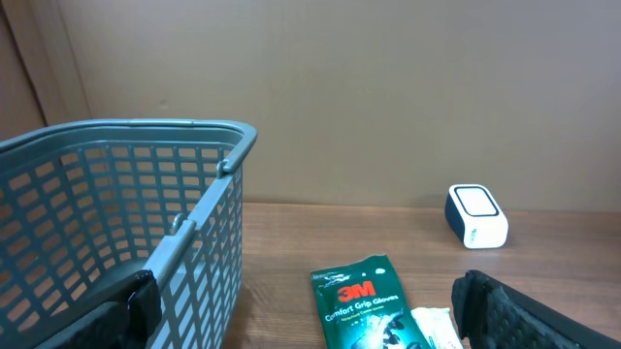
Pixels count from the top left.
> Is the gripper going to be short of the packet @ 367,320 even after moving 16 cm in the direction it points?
Yes
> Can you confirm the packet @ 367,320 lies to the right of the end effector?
Yes
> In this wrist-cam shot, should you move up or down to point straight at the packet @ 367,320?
Down
